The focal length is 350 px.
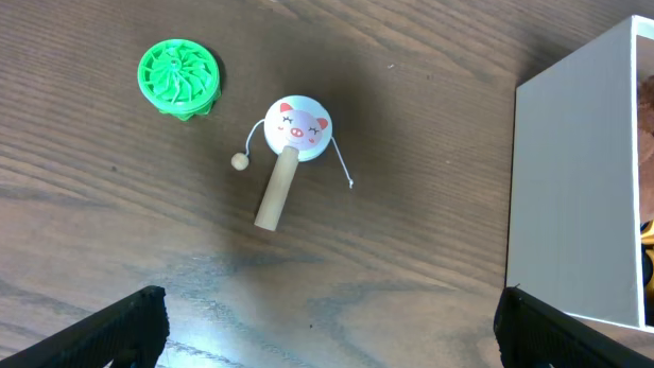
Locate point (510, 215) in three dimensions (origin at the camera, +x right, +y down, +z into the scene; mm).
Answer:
(151, 26, 283)

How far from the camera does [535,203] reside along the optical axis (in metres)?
0.255

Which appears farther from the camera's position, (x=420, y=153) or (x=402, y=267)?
(x=420, y=153)

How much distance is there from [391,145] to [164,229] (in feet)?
0.581

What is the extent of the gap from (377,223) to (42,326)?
0.225 m

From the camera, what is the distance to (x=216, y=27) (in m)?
0.265

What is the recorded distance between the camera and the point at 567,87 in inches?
9.73

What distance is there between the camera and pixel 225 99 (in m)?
0.256

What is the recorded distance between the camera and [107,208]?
0.227m

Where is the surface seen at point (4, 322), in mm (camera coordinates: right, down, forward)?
(-193, 83, 205)

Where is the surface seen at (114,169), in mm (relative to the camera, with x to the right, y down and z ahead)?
(-144, -10, 232)

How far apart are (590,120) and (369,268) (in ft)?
0.577

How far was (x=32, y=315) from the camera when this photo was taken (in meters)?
0.208

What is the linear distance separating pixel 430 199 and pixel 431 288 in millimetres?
68

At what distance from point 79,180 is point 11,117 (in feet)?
0.202

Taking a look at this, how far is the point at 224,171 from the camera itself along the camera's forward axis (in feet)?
0.806

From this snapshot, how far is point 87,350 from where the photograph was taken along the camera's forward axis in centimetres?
6.7

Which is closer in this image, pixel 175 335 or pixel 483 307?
pixel 175 335

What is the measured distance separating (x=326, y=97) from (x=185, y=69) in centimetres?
10.4

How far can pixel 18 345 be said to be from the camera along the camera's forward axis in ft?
0.669
